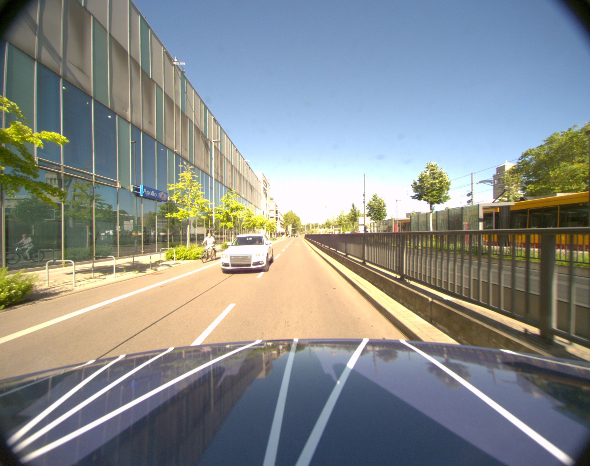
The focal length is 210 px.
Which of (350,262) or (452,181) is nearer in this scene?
(350,262)

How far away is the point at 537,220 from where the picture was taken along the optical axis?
12.8 meters

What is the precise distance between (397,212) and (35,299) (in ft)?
80.5

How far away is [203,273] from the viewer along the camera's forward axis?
31.1 ft

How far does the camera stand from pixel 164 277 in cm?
903

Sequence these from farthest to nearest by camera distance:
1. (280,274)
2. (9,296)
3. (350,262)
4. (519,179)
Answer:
(519,179) → (280,274) → (350,262) → (9,296)

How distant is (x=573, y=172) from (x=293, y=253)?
38.5 m

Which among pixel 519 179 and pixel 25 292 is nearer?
pixel 25 292

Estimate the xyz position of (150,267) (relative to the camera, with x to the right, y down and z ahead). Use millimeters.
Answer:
(-8024, 1741, 11376)

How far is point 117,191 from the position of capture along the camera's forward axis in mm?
12951

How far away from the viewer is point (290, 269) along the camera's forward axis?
9.84 metres

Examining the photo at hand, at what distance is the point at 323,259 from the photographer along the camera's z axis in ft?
40.7

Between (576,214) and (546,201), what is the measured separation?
7.87 feet

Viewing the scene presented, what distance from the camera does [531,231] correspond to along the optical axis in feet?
41.0

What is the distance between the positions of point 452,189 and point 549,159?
124 ft

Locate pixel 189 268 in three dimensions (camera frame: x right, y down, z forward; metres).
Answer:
(-5.70, 1.78, 11.13)

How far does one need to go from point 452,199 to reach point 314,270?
35.4 ft

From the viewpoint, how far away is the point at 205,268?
1084 centimetres

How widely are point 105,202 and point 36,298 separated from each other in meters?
12.1

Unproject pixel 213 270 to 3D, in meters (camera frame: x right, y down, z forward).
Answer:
(-4.07, 1.75, 10.19)

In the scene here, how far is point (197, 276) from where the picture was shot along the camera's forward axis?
8.73 m

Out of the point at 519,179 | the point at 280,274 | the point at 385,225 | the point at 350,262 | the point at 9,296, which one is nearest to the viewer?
the point at 9,296
